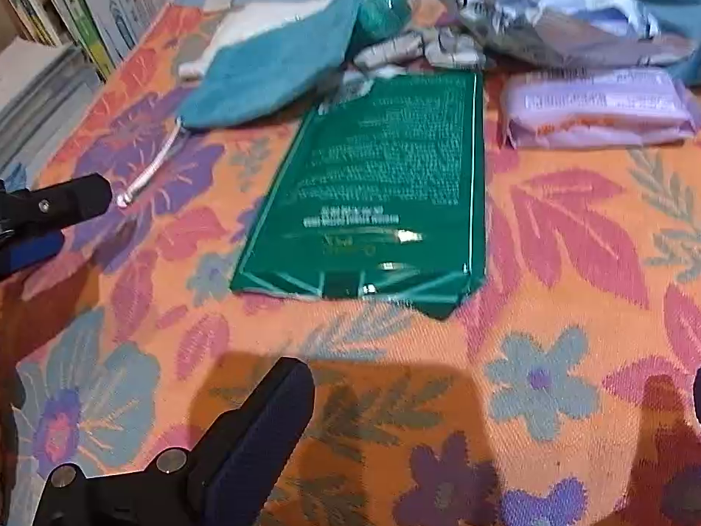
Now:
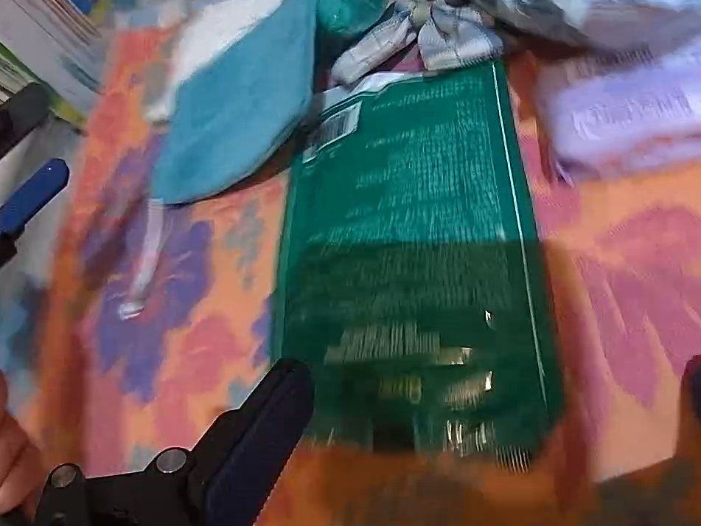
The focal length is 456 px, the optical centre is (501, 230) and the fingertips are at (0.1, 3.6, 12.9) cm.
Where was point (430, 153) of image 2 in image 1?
[419, 113]
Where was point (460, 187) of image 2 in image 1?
[436, 135]
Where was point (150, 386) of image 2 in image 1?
[121, 257]
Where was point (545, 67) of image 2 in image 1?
[512, 77]
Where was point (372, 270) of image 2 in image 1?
[359, 172]
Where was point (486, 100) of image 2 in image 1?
[466, 92]
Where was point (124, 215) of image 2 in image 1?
[132, 139]
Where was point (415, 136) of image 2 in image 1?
[410, 102]
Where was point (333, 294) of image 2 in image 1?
[323, 182]
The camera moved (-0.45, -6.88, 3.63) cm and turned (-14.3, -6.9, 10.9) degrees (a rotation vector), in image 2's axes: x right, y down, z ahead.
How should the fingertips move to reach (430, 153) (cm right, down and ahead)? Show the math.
In image 1: (419, 113)
Lens distortion: small
With the camera's turn undone = (419, 113) rotated by (14.3, 6.9, -10.9) degrees = (436, -1)
Disparity in y = -1 − 153 = -154 px
Pixels from centre = -1 − 230 = -231 px
Depth = (focal length × move down − pixels from centre × move ahead) / disparity = (456 × (-6.88) − (-231) × 3.63) / (-154) = (-3137.28 − (-838.53)) / (-154) = -2298.75 / (-154) = 14.9 cm
Right of the camera = (x − centre x) × depth / focal length = (430 − 501) × 14.9 / 456 = -2.3 cm
Down from the camera = (y − centre y) × depth / focal length = (153 − 230) × 14.9 / 456 = -2.5 cm
Offset = (right, down, depth) − fingertips = (-2.3, -2.5, 14.9) − (0.1, 3.6, 12.9) = (-2.4, -6.1, 2.0) cm
Between the fingers? no
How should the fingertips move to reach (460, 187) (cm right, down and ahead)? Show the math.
In image 1: (436, 135)
Lens distortion: small
With the camera's turn undone = (436, 135) rotated by (14.3, 6.9, -10.9) degrees = (459, 20)
Disparity in y = 20 − 187 = -167 px
Pixels from centre = 20 − 230 = -210 px
Depth = (focal length × move down − pixels from centre × move ahead) / disparity = (456 × (-6.88) − (-210) × 3.63) / (-167) = (-3137.28 − (-762.3)) / (-167) = -2374.98 / (-167) = 14.2 cm
Right of the camera = (x − centre x) × depth / focal length = (460 − 501) × 14.2 / 456 = -1.3 cm
Down from the camera = (y − centre y) × depth / focal length = (187 − 230) × 14.2 / 456 = -1.3 cm
Offset = (right, down, depth) − fingertips = (-1.3, -1.3, 14.2) − (0.1, 3.6, 12.9) = (-1.4, -4.9, 1.3) cm
Between the fingers? no
